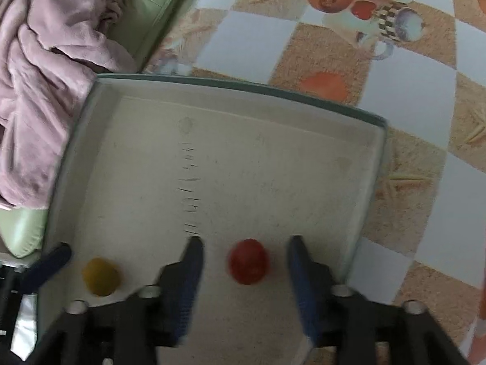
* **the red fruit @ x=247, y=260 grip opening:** 2.2 cm
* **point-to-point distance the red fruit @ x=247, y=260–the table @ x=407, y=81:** 14.6 cm
